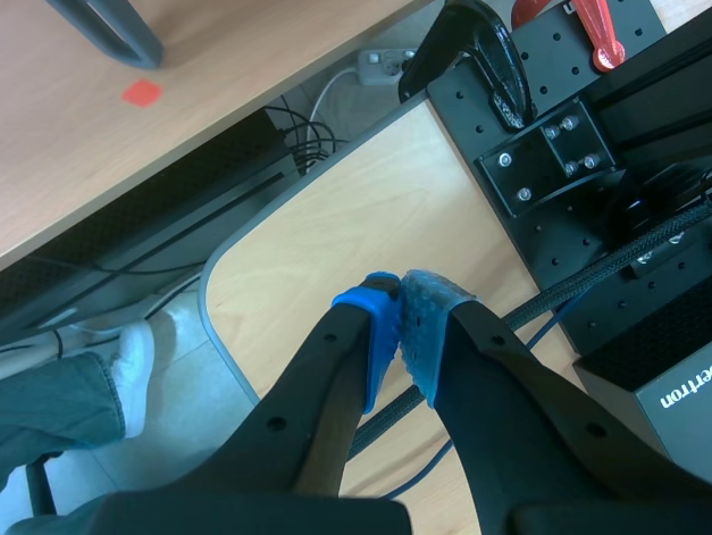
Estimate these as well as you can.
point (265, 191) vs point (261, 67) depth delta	28.5 centimeters
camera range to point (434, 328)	10.6 centimeters
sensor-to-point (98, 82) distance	34.5 centimeters
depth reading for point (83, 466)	103.7 centimeters
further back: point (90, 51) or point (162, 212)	point (162, 212)
